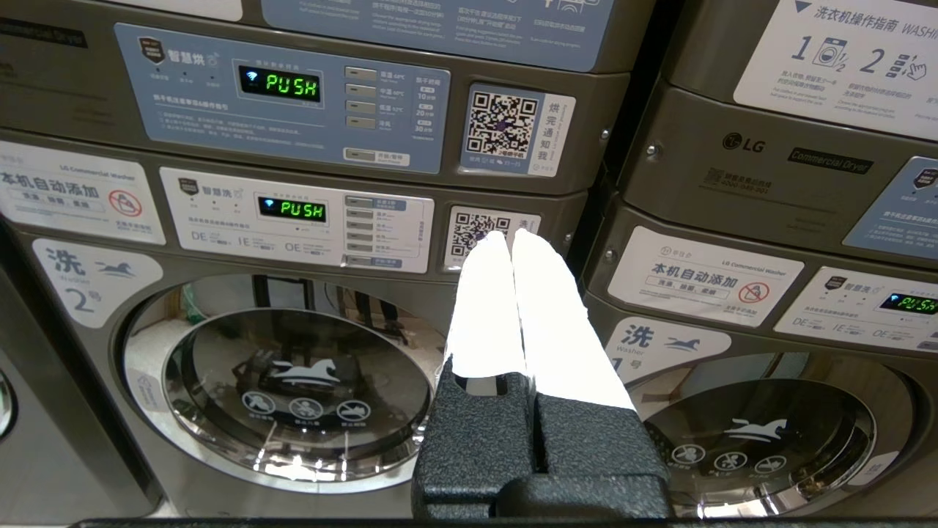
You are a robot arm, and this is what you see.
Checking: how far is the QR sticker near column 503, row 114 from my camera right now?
45.0 centimetres, roughly.
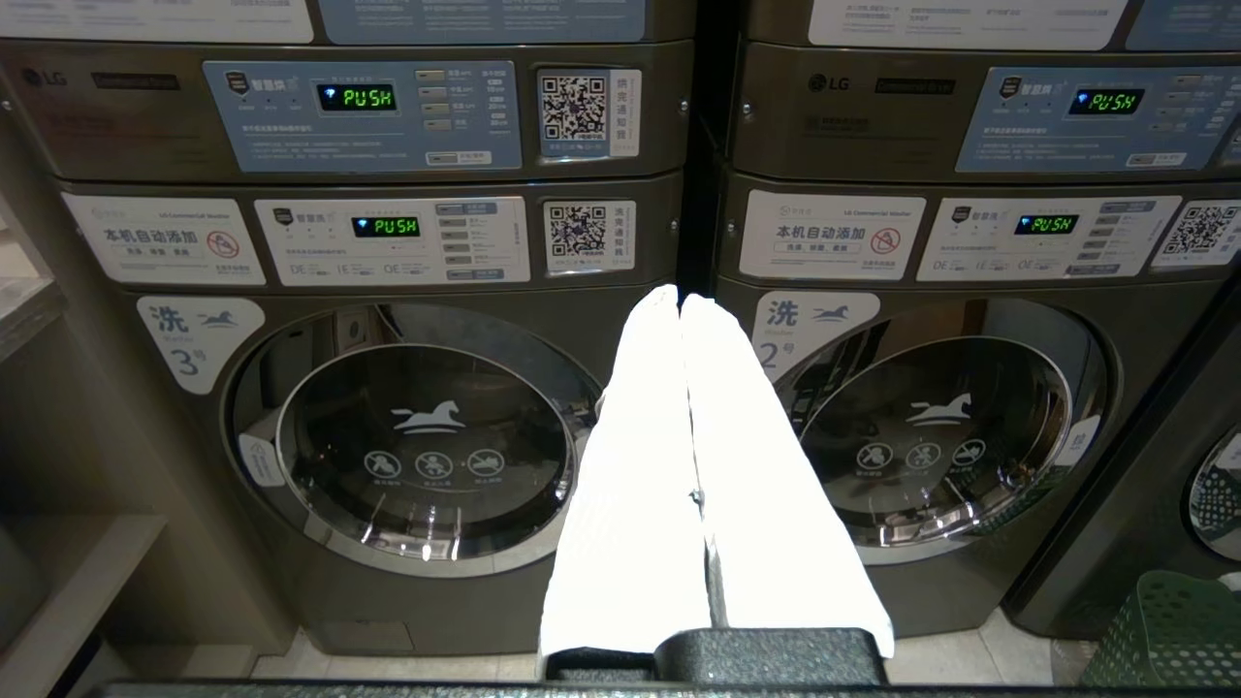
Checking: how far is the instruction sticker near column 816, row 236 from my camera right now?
71.5 centimetres, roughly.
